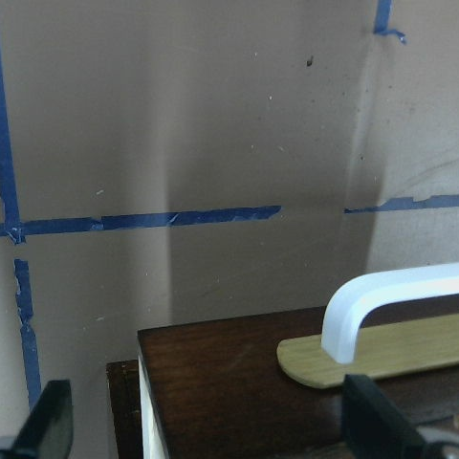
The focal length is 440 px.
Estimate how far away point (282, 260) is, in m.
0.338
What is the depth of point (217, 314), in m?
0.342
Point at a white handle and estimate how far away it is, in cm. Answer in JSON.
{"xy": [369, 292], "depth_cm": 20.0}
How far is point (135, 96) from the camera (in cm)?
27.4
